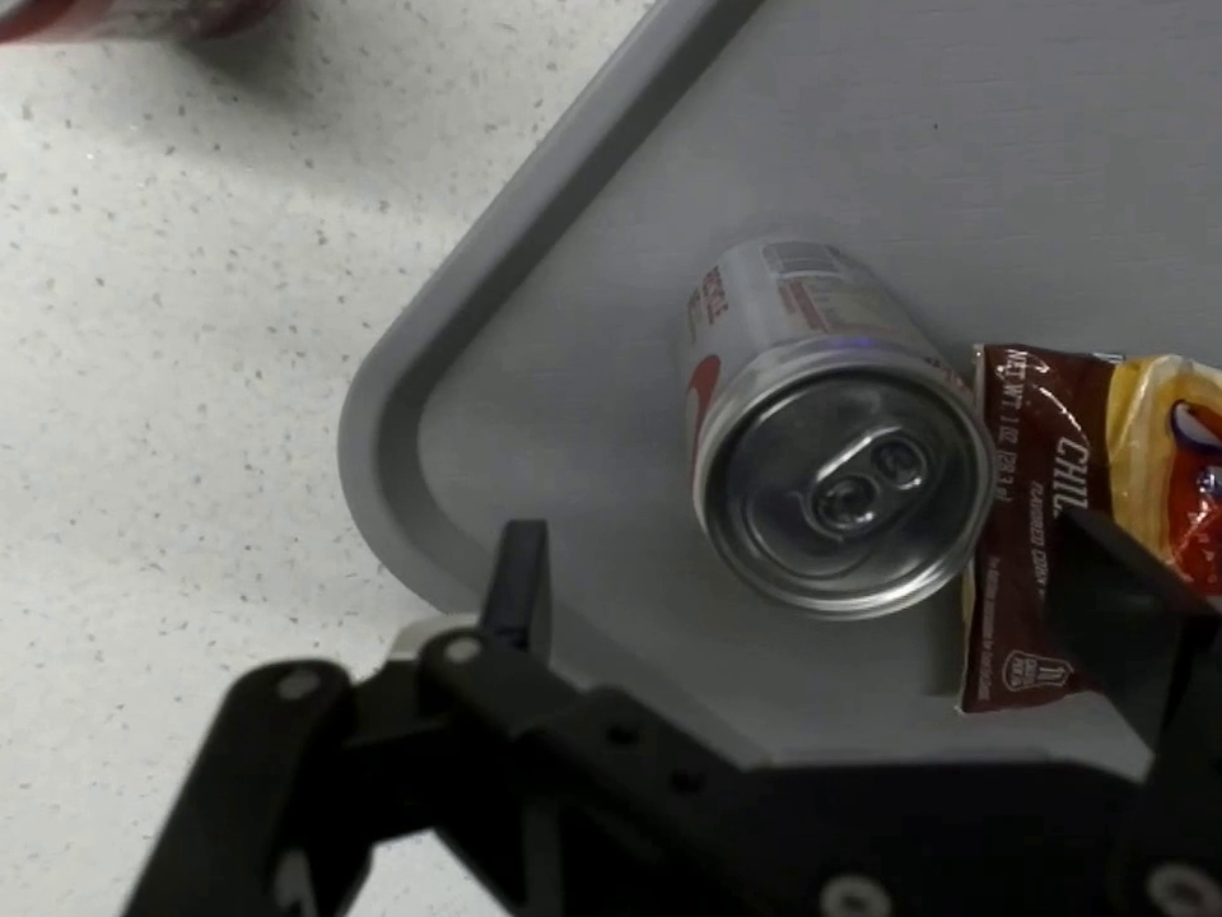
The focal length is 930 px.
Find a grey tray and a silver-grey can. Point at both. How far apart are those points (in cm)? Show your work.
Grey tray: pixel (1116, 176), depth ≈ 25.0 cm
Silver-grey can: pixel (834, 424), depth ≈ 16.7 cm
Difference in the image plane ≈ 11.7 cm
Depth difference = 25.0 - 16.7 = 8.3 cm
Total distance = √(difference in the image plane² + depth difference²) = √(11.7² + 8.3²) = 14.3 cm
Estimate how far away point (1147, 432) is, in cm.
24.9
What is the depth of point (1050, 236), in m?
0.256
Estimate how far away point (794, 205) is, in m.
0.254
